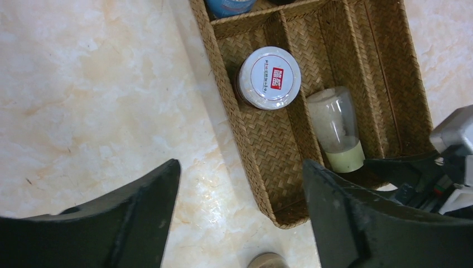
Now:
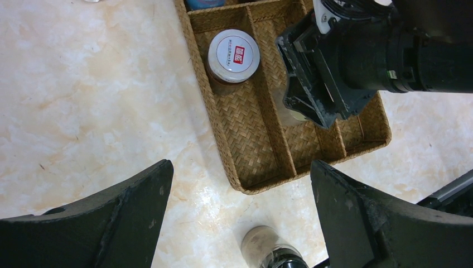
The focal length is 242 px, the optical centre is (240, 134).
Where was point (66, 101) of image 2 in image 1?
[56, 107]
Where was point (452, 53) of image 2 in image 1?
out of view
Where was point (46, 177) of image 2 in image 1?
[33, 193]
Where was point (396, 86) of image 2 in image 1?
moved
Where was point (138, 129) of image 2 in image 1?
[139, 143]
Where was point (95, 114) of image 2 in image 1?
[90, 123]
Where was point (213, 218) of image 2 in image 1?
[217, 242]
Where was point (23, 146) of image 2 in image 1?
[7, 157]
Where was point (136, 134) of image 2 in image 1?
[136, 148]
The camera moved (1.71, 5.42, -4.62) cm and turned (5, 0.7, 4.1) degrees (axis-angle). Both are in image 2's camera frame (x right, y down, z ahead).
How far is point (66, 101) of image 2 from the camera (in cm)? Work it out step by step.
Same point in image 1: (56, 107)
Lens distortion: small
With the camera's turn undone = (56, 107) rotated by (-5, -0.7, -4.1) degrees = (51, 141)
Parallax in y = 141 - 101 = 40 px
Pixels from centre = 141 - 134 = 7 px
Depth = (focal length × move down - pixels from centre × move ahead) / parallax = (242 × 5.42 - 7 × (-4.62)) / 40 = (1311.64 - (-32.34)) / 40 = 1343.98 / 40 = 33.6 cm
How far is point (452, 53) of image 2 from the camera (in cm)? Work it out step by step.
Same point in image 1: out of view, so can't triangulate
Depth ≈ 12.8 cm
